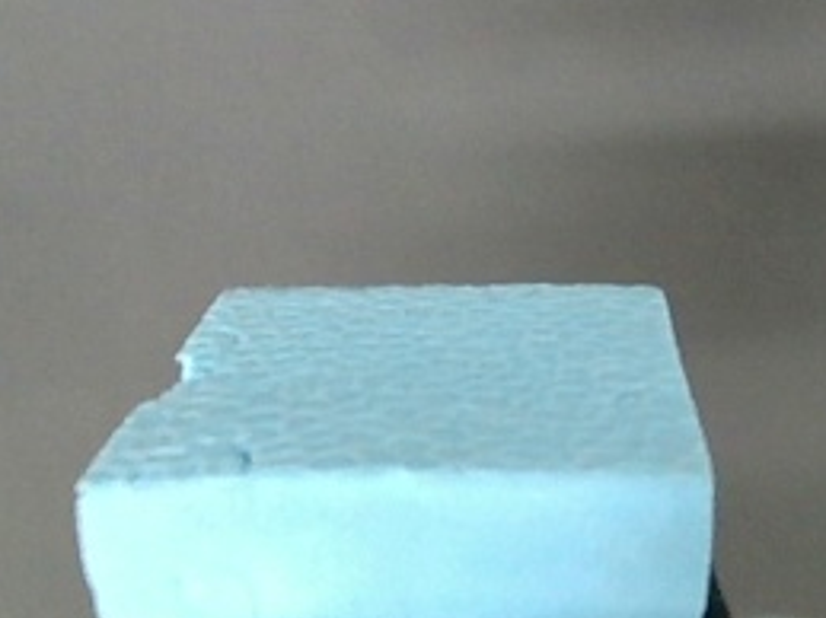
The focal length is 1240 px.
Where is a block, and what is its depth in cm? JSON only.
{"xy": [397, 552], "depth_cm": 10.9}
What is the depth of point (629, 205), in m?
0.388
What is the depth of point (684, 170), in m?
0.384
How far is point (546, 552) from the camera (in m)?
0.109
